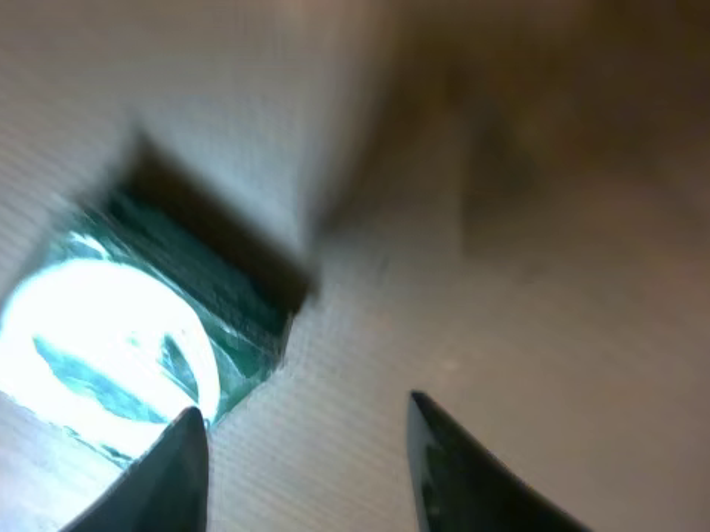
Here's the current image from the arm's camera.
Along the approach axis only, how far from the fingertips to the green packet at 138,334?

About 43 millimetres.

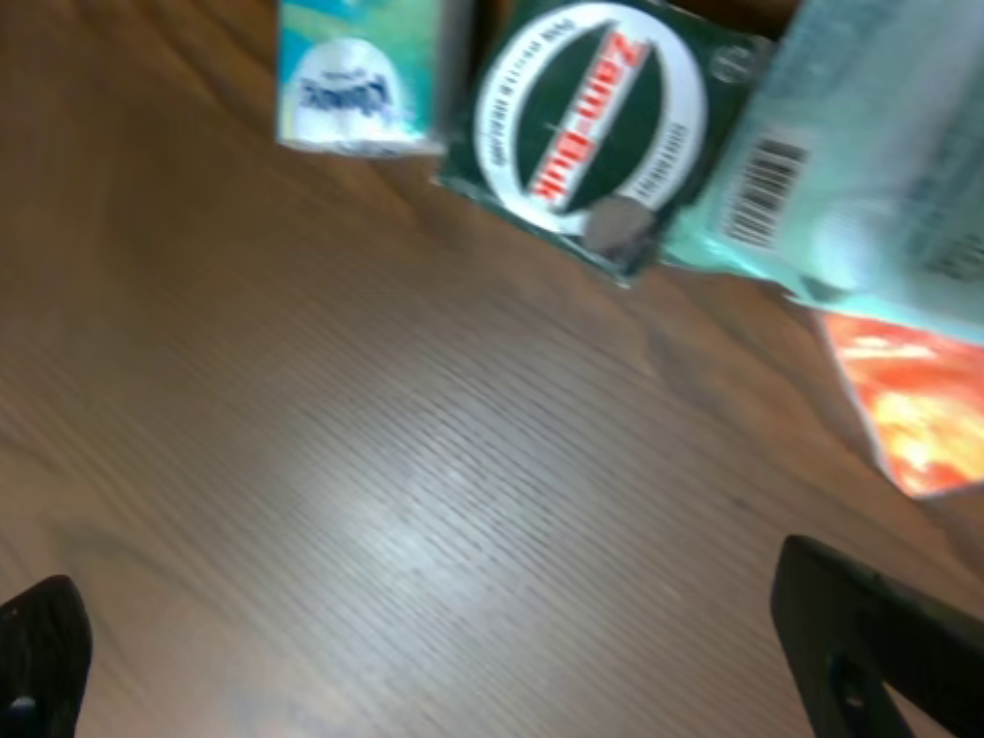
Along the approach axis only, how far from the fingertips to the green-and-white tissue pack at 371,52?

About 126 millimetres.

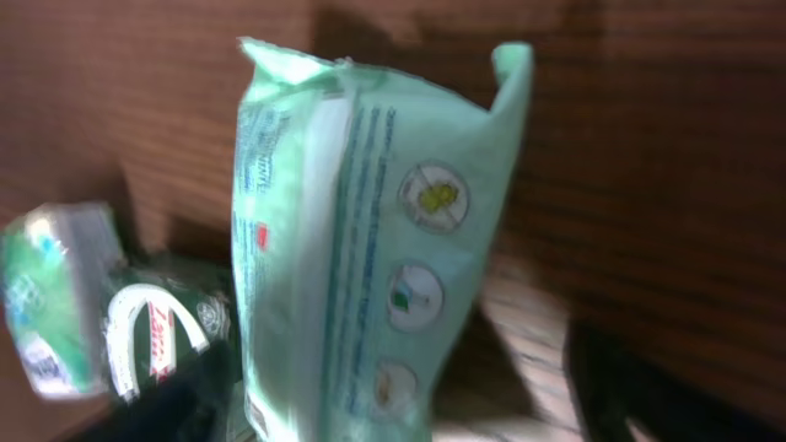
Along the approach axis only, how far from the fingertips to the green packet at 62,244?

About 62 millimetres.

